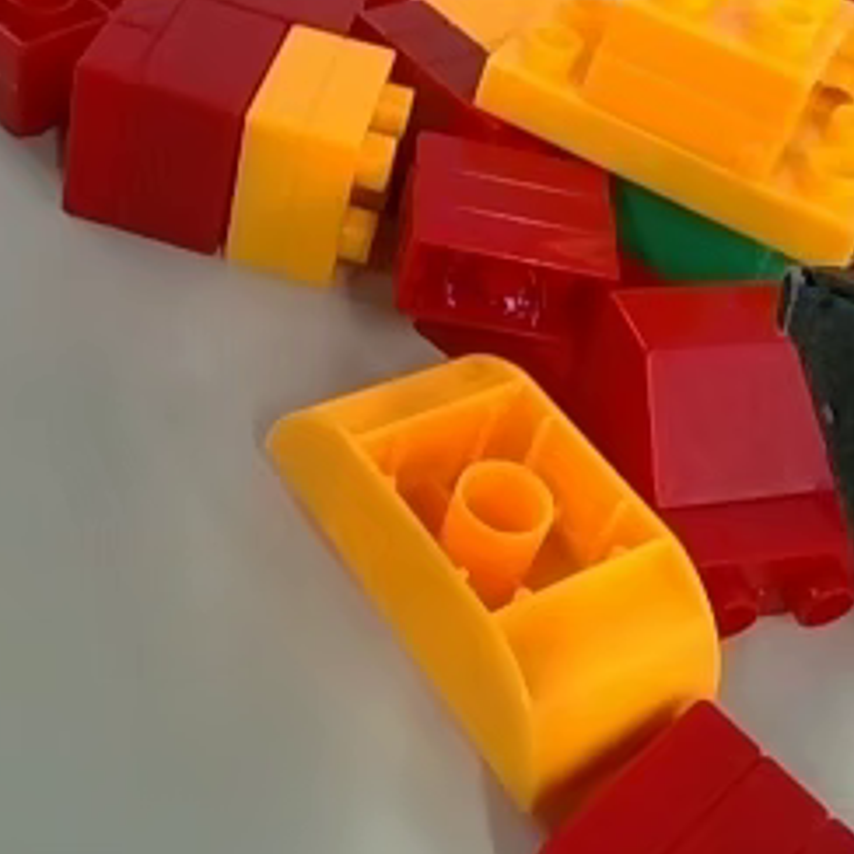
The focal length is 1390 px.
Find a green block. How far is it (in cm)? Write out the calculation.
Pixel: (687, 250)
Edge pixels: (616, 214), (752, 279)
Size in the image = sqrt((752 - 616)^2 + (279 - 214)^2) = 151 px
Actual size: about 2.2 cm
Depth = focal length * actual size / size in the image = 1390 * 2.2 / 151 = 20.3 cm
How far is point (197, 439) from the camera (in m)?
0.200
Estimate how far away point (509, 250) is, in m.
0.194
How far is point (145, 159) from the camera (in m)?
0.218
